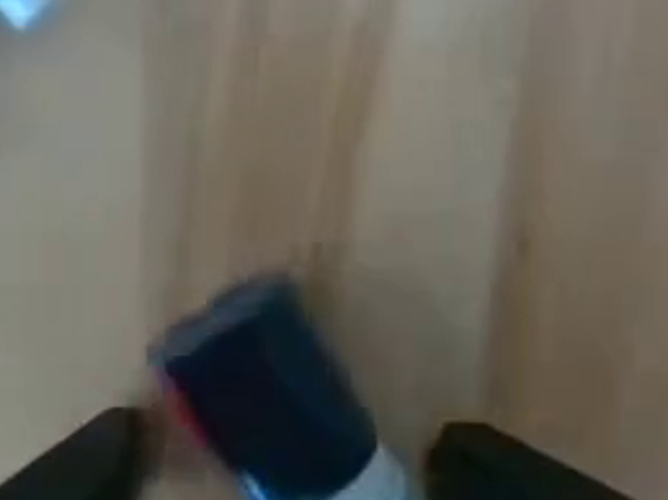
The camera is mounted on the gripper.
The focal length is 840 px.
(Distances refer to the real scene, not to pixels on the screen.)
Question: How far are the point at (310, 158) and the point at (166, 292) from each other?
Answer: Approximately 2.5 centimeters.

Question: Checking: how far is the point at (300, 333) from my camera right now?
Answer: Somewhere near 9.6 centimeters.

Question: Tell me how far it is between the point at (542, 490) and the point at (432, 496).
Answer: That's roughly 2.4 centimeters.

Question: Find the distance between the point at (310, 158) and the camera.
Answer: Roughly 10.7 centimeters from the viewpoint.

Question: Which of the point at (432, 496) and the point at (542, 490) is at the greater distance from the camera?
Answer: It would be the point at (432, 496).

Question: What's the camera depth reading for the point at (166, 292)?
Answer: 10.6 centimeters, roughly.

Question: What's the z-distance of the point at (504, 91) from the camera?
Answer: Around 10.9 centimeters.

Question: What's the depth to the point at (581, 439)?
Answer: Maybe 11.4 centimeters.

